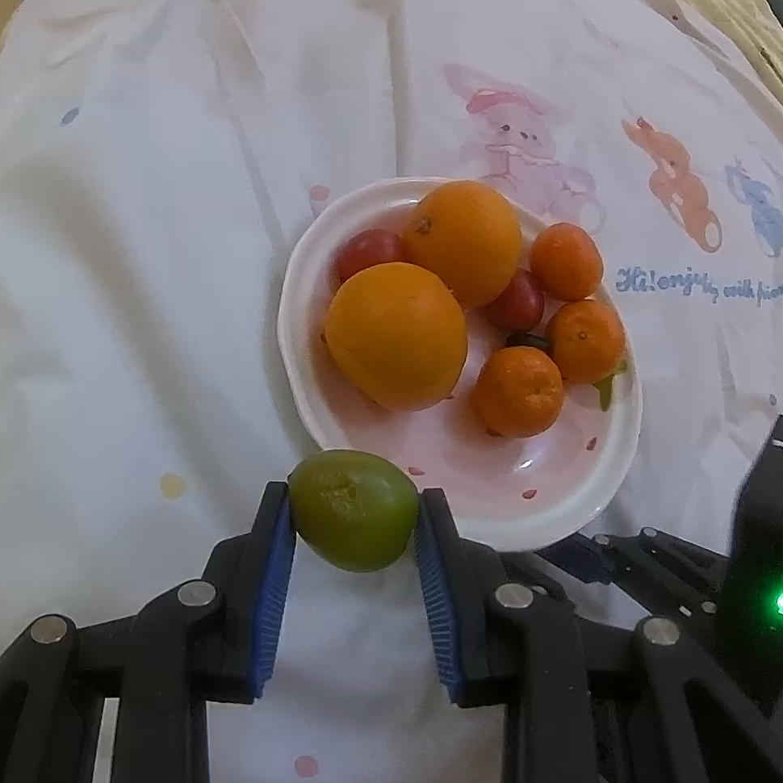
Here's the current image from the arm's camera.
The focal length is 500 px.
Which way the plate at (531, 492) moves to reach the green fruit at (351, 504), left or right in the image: left.
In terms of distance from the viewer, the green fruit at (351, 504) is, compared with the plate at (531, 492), closer.
